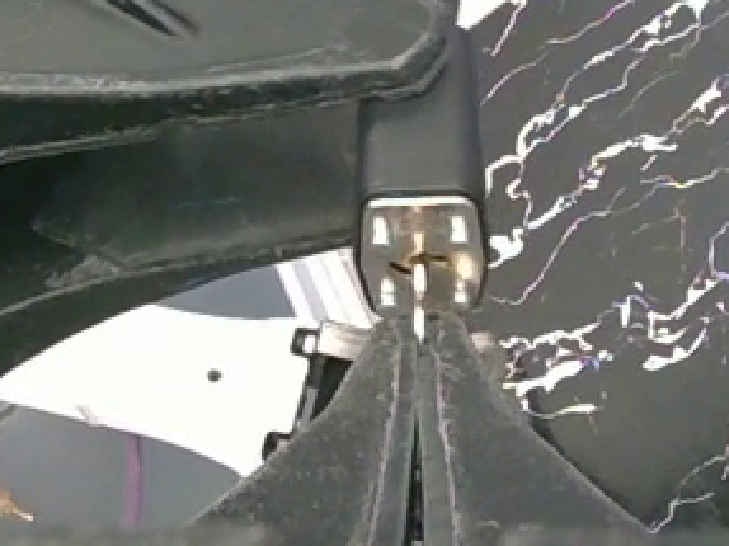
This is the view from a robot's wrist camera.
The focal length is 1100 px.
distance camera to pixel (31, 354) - 7.9 inches
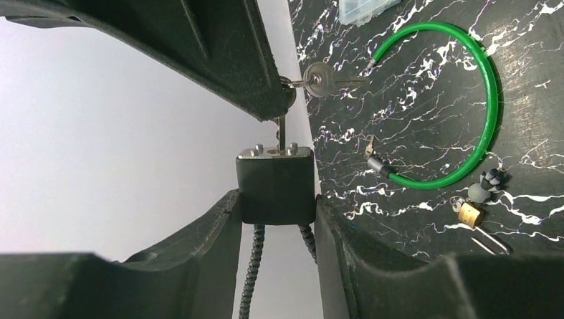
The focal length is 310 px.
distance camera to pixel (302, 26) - 35.1 inches
